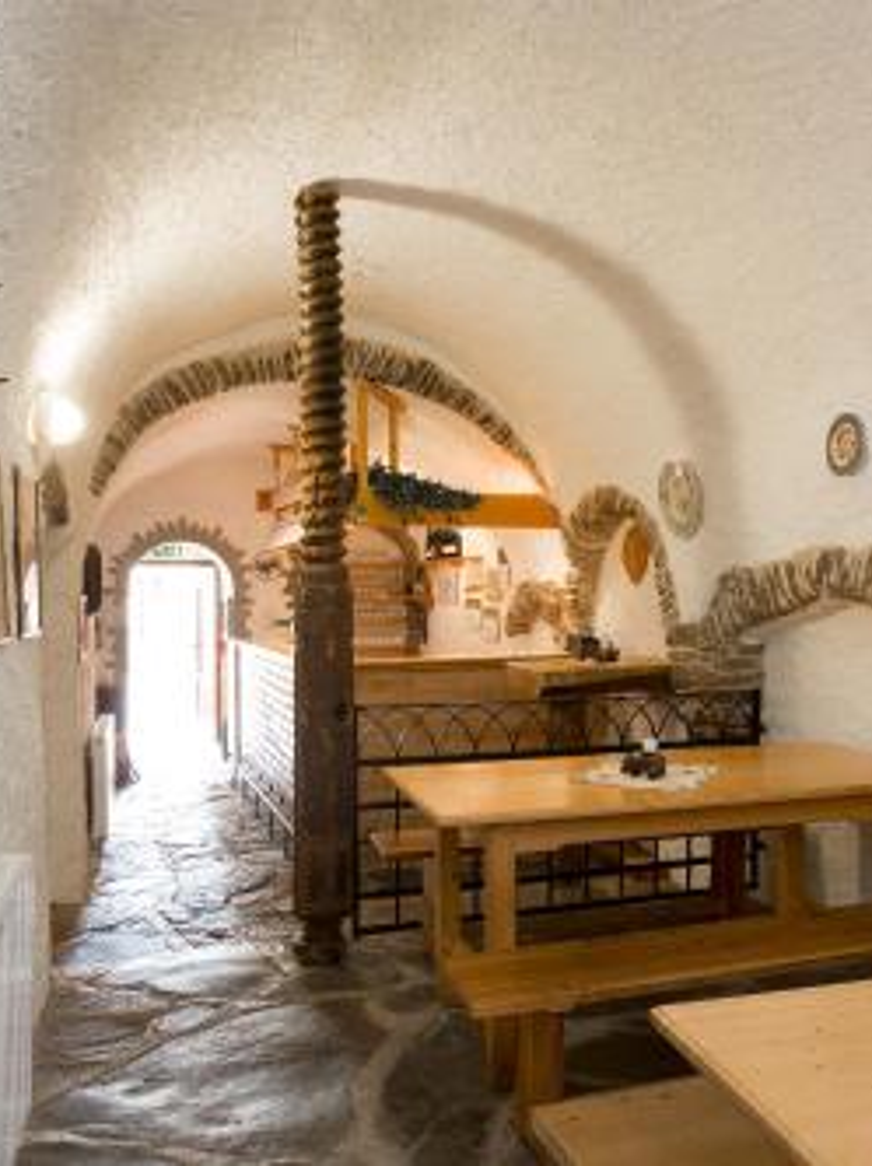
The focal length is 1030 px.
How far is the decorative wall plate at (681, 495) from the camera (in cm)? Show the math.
Opposite edges: (681, 460), (681, 538)
Actual size ≈ 38.8 cm
Size in pixels = 538 - 460 = 78 px
Depth = focal length · actual size / size in pixels = 1030 · 38.8 / 78 = 512.4 cm
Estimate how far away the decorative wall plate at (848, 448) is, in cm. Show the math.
Opposite edges: (846, 411), (846, 476)
Actual size ≈ 24.6 cm
Size in pixels = 476 - 411 = 65 px
Depth = focal length · actual size / size in pixels = 1030 · 24.6 / 65 = 389.8 cm
